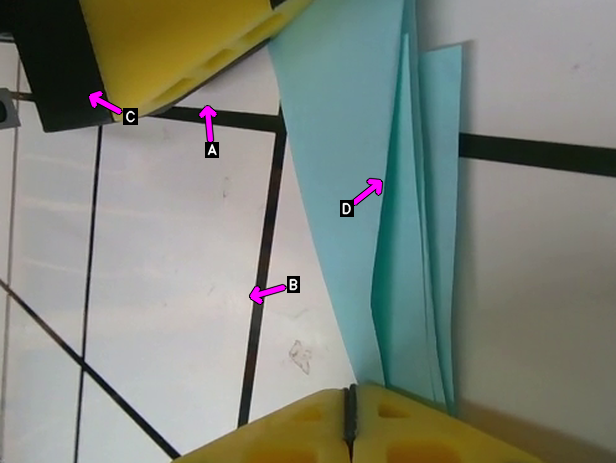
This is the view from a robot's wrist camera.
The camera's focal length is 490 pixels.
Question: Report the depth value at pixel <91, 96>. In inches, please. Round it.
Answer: 4 inches

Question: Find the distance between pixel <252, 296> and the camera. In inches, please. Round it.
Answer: 5 inches

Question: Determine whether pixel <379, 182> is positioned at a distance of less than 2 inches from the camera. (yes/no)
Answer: no

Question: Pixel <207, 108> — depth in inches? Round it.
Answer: 5 inches

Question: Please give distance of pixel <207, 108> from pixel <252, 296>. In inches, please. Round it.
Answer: 2 inches

